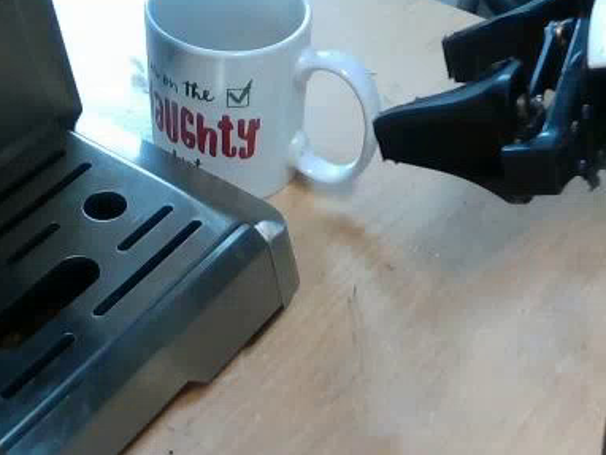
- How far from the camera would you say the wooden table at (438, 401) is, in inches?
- Roughly 16.6 in.
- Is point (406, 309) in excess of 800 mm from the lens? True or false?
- false
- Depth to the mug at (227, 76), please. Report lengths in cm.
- Close to 44.5 cm.
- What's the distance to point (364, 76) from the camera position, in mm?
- Approximately 461 mm.
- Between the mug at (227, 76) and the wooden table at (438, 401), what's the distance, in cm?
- I get 17.5 cm.
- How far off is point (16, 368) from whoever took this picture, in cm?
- Close to 34.9 cm.
